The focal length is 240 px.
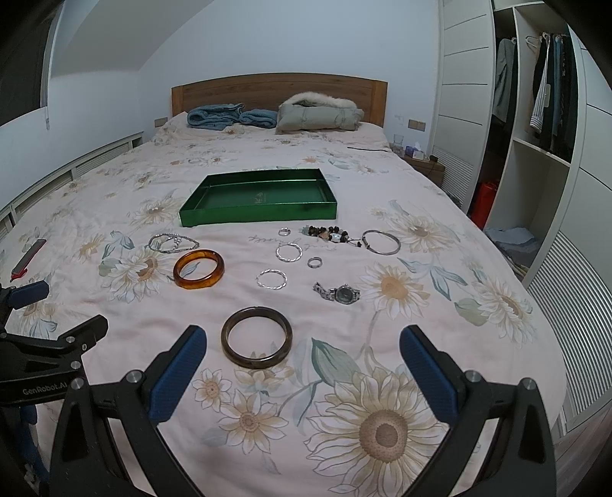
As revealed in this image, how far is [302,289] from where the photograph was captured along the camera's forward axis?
0.289 meters

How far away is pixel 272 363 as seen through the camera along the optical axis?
20.5cm

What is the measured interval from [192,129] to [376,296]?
5.542 feet

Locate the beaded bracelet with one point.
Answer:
[331,234]

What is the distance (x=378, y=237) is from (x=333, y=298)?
168mm

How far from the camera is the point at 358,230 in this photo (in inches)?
15.96

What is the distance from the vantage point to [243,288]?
0.940ft

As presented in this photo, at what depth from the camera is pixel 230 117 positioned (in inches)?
54.19

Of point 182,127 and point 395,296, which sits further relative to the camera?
point 182,127

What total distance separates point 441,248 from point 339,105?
52.32 inches

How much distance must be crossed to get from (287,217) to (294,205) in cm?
2.6

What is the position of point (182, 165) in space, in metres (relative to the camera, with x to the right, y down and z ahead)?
(-0.463, -0.351, 0.770)

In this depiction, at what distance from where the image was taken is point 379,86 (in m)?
1.415

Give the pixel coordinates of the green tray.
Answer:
(260, 198)

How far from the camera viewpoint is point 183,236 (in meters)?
0.376

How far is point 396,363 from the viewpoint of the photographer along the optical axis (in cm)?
20.5

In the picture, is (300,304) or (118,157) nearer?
(300,304)

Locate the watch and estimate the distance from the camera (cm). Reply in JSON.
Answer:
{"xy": [339, 293], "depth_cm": 28.2}

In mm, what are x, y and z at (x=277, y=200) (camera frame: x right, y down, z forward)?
(-55, -123, 497)

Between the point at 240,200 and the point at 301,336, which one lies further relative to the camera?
the point at 240,200
